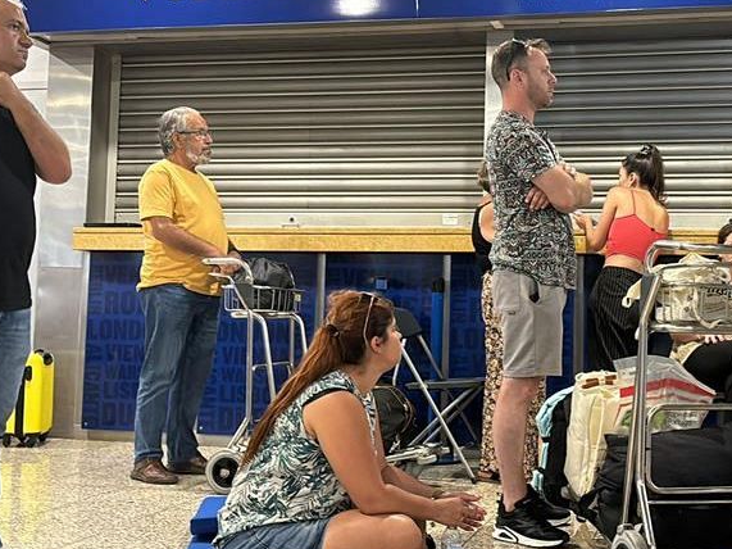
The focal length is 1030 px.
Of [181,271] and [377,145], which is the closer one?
[181,271]

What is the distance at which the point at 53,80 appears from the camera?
21.8 feet

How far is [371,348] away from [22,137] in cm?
112

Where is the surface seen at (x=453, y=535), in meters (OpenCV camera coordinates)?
(0.24, 0.72, 2.82)

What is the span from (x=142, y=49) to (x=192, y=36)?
1.63 ft

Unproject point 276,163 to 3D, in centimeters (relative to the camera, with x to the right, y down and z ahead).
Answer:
(-58, -72, 667)

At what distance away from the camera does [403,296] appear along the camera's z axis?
564 cm

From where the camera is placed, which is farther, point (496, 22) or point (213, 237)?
point (496, 22)

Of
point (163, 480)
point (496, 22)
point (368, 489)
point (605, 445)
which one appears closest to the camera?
point (368, 489)

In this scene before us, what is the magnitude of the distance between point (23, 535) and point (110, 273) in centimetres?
285

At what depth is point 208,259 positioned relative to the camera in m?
4.47

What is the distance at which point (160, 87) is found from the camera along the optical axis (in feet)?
22.3

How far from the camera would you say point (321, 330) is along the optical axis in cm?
277

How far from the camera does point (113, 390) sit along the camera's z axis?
20.0 feet

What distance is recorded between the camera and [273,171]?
6.66 m

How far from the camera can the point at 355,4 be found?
6010mm

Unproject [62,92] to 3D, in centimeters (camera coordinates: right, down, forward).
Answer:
(-196, -117, 664)

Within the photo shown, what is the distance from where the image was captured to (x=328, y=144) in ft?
21.6

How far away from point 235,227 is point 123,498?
97.7 inches

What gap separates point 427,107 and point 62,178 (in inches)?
150

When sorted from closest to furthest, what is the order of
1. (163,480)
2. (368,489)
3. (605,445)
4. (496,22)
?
(368,489) → (605,445) → (163,480) → (496,22)

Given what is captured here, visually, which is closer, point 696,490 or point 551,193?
point 696,490

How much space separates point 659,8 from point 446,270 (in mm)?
1834
